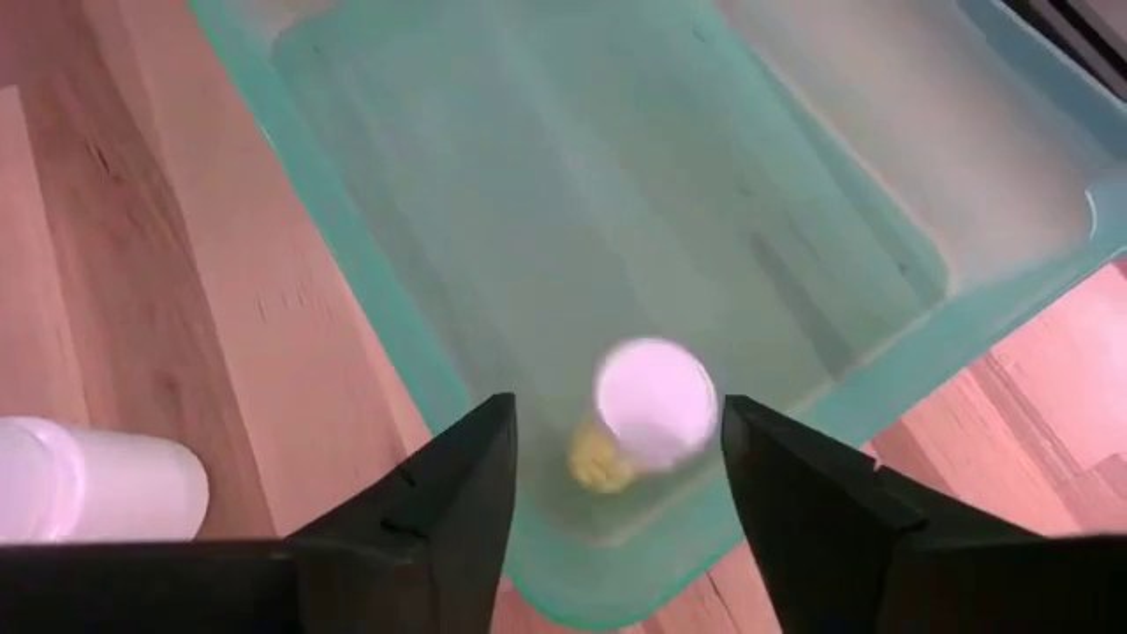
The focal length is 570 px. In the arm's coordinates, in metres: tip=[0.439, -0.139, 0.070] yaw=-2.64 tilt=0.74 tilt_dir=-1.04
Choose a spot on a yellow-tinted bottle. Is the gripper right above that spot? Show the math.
Yellow-tinted bottle: at (643, 418)
Spot straight below the gripper: (628, 420)
Offset right in the image ≈ 0.003 m
Offset up in the image ≈ 0.001 m
Image right, in the arm's axes = (cos(yaw), sin(yaw)) = (cos(-2.64), sin(-2.64)) = (-0.877, -0.481)
Image up, in the arm's axes = (-sin(yaw), cos(yaw)) = (0.481, -0.877)
Move = offset right × image right + offset up × image up = 0.003 × (-0.877, -0.481) + 0.001 × (0.481, -0.877) = (-0.002, -0.002) m
Goal = tip + move = (0.439, -0.139) + (-0.002, -0.002) = (0.437, -0.141) m
Length of the move = √((-0.002)² + (-0.002)²) = 0.003 m
Lined up (within 0.02 m)? 0.003 < 0.02, so yes
